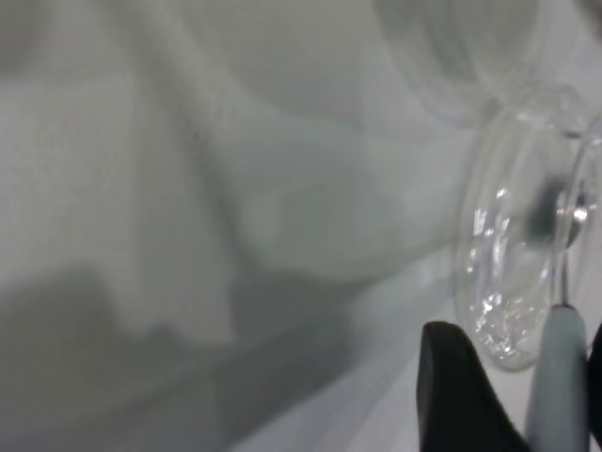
1. Please tell me the depth of pixel (165, 184) as seen from the camera. (Unit: millimeters)
86 mm
2. Is the separation between pixel (447, 121) and the camera under 80 mm? Yes or no?
no
3. Taking pixel (105, 168) as the reference, how far behind it is pixel (262, 397) in depth in millimeters?
32 mm
4. What depth would a depth sensor at the camera report for pixel (462, 273) in millimeters?
169 mm
5. Let me know whether pixel (228, 383) is farther from the camera than 200 mm. Yes or no?
no
6. Find the depth of pixel (268, 219). (Unit: millimeters)
103 mm
7. Estimate, in the real 3D scene, the distance from pixel (105, 168) to pixel (262, 397). (Unit: millimeters)
55 mm
